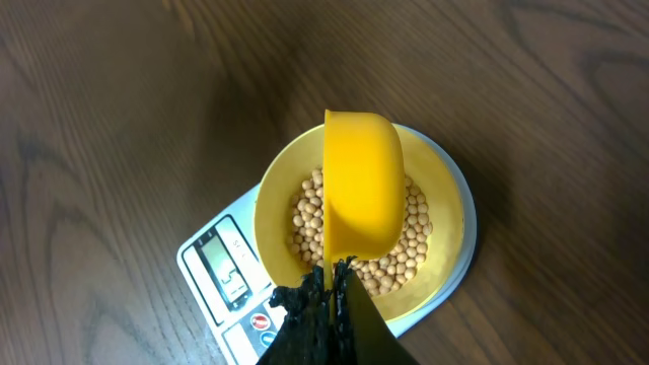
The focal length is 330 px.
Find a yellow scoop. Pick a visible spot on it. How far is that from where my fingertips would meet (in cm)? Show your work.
Where the fingertips would meet: pixel (320, 301), depth ≈ 9.5 cm
Yellow scoop: pixel (363, 156), depth ≈ 11.7 cm
Ahead = object depth - fingertip depth = 11.7 - 9.5 = 2.2 cm
Right of the fingertips ≈ 1.5 cm
Down from the fingertips ≈ -4.3 cm
Straight-line distance = √(ahead² + right² + down²) = √(2.2² + 1.5² + (-4.3)²) = 5.1 cm
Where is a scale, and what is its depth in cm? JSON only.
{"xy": [224, 273], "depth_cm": 25.9}
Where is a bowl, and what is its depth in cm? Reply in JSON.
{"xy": [298, 158], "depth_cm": 21.7}
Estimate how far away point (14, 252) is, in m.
0.323
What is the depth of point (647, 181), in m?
0.241
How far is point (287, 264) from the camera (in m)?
0.206
